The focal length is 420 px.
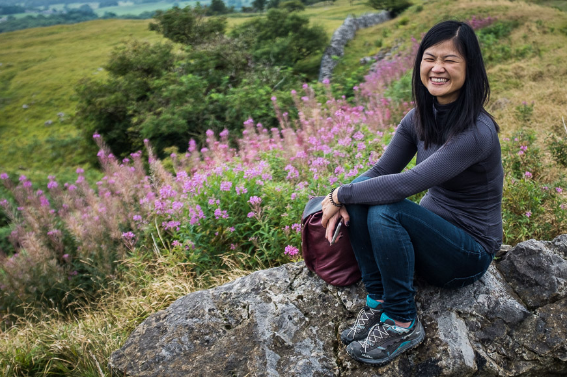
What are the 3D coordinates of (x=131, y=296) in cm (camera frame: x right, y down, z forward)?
(-154, 111, 440)

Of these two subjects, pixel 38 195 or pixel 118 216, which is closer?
pixel 118 216

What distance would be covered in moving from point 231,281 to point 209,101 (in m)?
10.8

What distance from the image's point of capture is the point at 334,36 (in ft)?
80.8

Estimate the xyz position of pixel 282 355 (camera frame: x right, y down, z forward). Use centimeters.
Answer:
(0, 106, 265)

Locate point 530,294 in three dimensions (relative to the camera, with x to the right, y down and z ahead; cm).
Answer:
(167, 72, 271)

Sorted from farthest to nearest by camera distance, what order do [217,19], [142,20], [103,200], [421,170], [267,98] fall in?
1. [142,20]
2. [217,19]
3. [267,98]
4. [103,200]
5. [421,170]

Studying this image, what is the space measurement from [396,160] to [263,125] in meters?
9.28

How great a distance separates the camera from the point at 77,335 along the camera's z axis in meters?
3.82

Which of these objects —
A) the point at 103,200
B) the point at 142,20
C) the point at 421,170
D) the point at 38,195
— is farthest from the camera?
the point at 142,20

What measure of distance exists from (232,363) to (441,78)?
2.22 metres

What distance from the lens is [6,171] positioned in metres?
18.8

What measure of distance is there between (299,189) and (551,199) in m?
2.90

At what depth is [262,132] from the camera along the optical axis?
737cm

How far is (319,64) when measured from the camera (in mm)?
22903

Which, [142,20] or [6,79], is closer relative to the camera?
[6,79]

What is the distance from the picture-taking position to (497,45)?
1555 centimetres

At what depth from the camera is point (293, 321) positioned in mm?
2819

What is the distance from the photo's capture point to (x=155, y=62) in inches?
681

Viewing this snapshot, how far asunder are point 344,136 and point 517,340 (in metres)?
3.96

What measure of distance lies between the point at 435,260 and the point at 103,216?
410 centimetres

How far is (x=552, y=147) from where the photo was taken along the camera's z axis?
6043mm

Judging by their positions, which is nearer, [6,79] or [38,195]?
[38,195]
